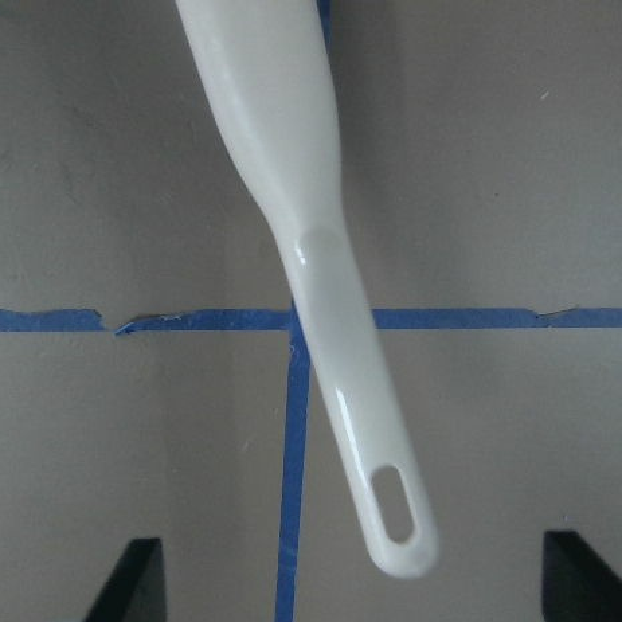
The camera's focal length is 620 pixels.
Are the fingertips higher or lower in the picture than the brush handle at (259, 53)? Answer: Lower
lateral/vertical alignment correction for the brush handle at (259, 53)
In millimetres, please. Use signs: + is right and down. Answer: (-24, -133)
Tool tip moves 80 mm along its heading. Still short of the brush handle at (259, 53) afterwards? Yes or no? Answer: No
